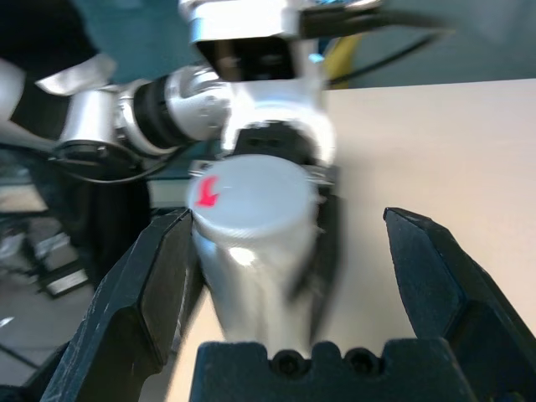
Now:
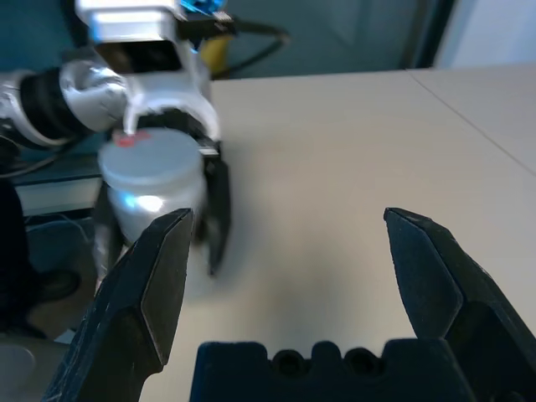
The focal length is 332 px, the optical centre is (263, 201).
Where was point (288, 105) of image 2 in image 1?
[420, 111]
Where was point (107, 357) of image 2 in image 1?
on the gripper
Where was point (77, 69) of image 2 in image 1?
[182, 76]
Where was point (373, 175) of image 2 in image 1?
out of view
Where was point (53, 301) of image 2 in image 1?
hidden
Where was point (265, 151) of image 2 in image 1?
[387, 167]
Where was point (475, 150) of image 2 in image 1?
out of view
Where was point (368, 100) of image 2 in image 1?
[534, 105]
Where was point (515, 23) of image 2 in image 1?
out of view
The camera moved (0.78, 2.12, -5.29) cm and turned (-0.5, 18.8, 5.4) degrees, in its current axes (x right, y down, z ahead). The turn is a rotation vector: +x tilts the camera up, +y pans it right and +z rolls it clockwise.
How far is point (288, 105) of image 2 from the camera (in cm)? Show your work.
Match in image 1: (420, 111)
Lens distortion: small
Without the rotation = (420, 111) rotated by (0.5, -18.8, -5.4) degrees = (293, 108)
Disparity in x = 293 - 288 = 5 px, too small to triangulate
Estimated depth ≈ 65.6 cm
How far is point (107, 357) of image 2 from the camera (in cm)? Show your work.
Match in image 1: it moves with the camera, so can't triangulate
Estimated depth ≈ 7.0 cm
